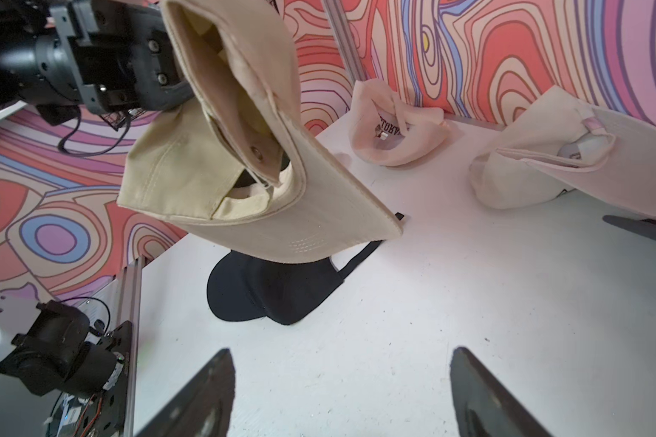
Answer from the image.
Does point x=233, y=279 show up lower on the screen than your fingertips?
No.

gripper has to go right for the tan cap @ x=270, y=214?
no

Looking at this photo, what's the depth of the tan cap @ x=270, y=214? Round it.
Close to 0.18 metres.

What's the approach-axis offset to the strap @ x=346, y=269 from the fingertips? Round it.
0.28 metres.

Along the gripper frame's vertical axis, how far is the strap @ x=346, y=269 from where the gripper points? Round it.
Go 0.19 metres down.

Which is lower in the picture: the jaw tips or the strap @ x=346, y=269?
The jaw tips are lower in the picture.

